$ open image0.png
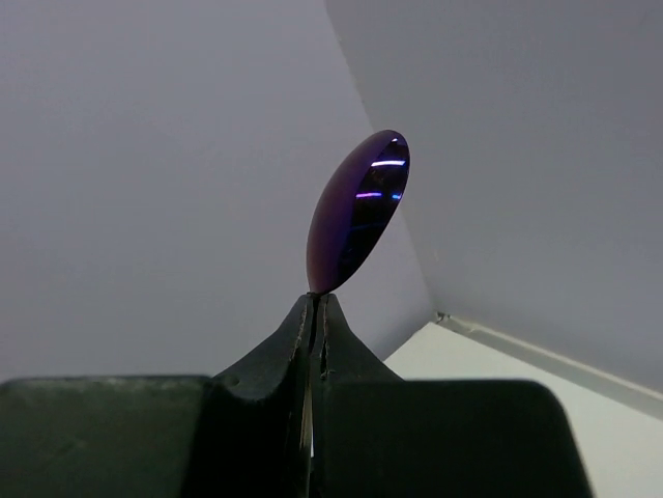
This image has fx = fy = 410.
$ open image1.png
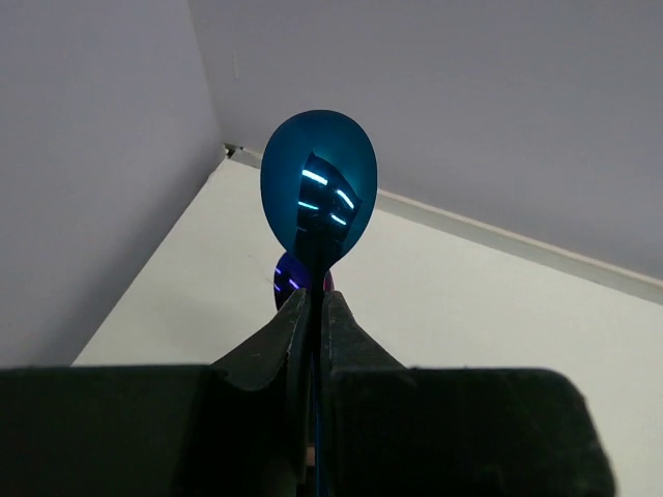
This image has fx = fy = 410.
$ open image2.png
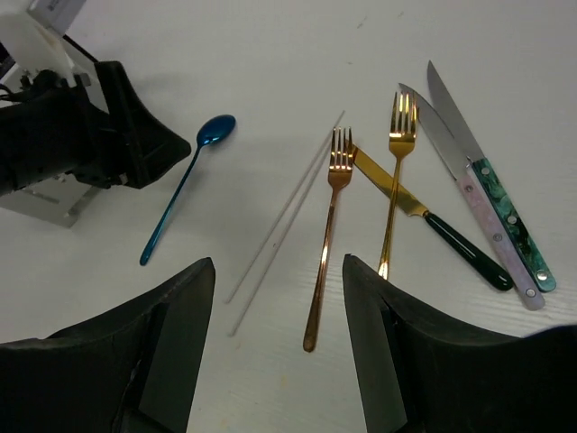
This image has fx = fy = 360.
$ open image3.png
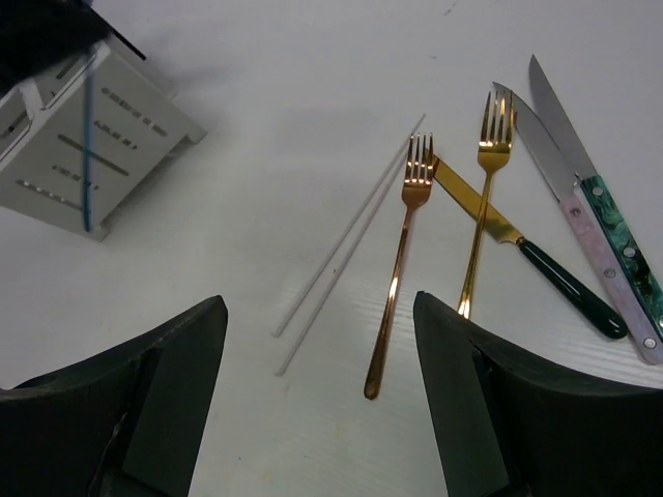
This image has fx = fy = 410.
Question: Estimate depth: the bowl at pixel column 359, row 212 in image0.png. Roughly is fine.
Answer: The bowl at pixel column 359, row 212 in image0.png appears at a camera distance of 0.12m.

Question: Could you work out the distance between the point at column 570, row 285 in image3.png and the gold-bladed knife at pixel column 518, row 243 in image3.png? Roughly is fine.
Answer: Going straight from the point at column 570, row 285 in image3.png to the gold-bladed knife at pixel column 518, row 243 in image3.png covers 0.04m.

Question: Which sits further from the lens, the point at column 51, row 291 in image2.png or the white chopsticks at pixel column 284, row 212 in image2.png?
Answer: Of the two, the white chopsticks at pixel column 284, row 212 in image2.png and the point at column 51, row 291 in image2.png, the farther is the point at column 51, row 291 in image2.png.

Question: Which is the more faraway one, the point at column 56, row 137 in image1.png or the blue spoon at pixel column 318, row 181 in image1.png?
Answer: Of the point at column 56, row 137 in image1.png and the blue spoon at pixel column 318, row 181 in image1.png, the one farther from the camera is the point at column 56, row 137 in image1.png.

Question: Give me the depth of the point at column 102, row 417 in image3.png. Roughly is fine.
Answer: The photo places the point at column 102, row 417 in image3.png at a depth of 0.07m.

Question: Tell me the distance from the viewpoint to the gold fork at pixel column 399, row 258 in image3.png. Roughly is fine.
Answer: Relative to the camera, the gold fork at pixel column 399, row 258 in image3.png sits at a depth of 0.32m.

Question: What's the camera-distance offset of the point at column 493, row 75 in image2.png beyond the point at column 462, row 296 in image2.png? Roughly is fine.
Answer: With the point at column 462, row 296 in image2.png set to zero depth, the point at column 493, row 75 in image2.png sits at 0.05m.

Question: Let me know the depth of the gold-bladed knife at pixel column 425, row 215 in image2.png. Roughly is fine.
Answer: The z-distance from the camera to the gold-bladed knife at pixel column 425, row 215 in image2.png is 0.30m.

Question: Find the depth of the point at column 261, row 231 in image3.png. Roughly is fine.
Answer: The depth at the point at column 261, row 231 in image3.png is 0.39m.

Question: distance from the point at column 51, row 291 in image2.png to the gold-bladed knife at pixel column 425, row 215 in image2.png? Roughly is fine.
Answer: The segment joining the point at column 51, row 291 in image2.png and the gold-bladed knife at pixel column 425, row 215 in image2.png has a length of 0.46m.

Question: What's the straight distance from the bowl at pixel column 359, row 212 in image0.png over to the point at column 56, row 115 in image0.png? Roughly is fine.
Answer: The direct distance between the bowl at pixel column 359, row 212 in image0.png and the point at column 56, row 115 in image0.png works out to 0.36m.

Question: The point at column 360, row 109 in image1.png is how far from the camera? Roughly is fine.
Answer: From the lens, the point at column 360, row 109 in image1.png is about 0.42m away.

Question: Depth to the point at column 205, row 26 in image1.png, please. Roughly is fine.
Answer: The point at column 205, row 26 in image1.png is at a depth of 0.40m.

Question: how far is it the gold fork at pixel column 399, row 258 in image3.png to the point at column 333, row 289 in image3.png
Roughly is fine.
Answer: Measured in 3D, the distance from the gold fork at pixel column 399, row 258 in image3.png to the point at column 333, row 289 in image3.png is 0.06m.

